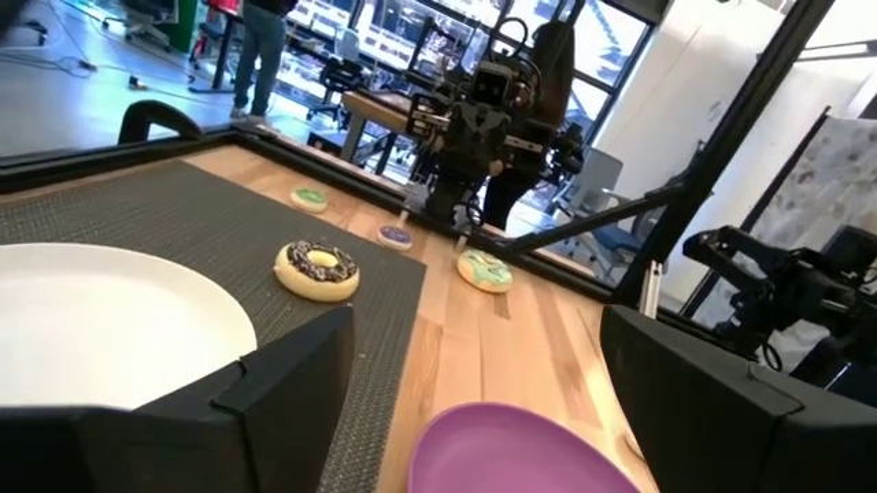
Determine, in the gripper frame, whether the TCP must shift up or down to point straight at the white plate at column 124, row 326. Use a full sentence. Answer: In gripper coordinates, pointing straight at the white plate at column 124, row 326 requires the gripper to move down.
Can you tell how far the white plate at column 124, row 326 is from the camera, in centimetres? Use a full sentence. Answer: The depth of the white plate is 29 centimetres.
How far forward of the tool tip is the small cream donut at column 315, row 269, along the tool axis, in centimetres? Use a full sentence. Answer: Projected onto the approach axis, the distance from the fingertips to the small cream donut at column 315, row 269 comes to 29 centimetres.
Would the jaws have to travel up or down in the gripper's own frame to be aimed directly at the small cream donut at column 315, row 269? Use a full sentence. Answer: To aim directly at the small cream donut at column 315, row 269, the end effector must shift, in its own frame, down.
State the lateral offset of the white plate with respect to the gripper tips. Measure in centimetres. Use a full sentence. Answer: The lateral offset of the white plate from the gripper fingertips is 22 centimetres left.
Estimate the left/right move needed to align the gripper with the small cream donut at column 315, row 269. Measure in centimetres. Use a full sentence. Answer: The off-center distance of the small cream donut at column 315, row 269 from the gripper centerline is 13 centimetres left.
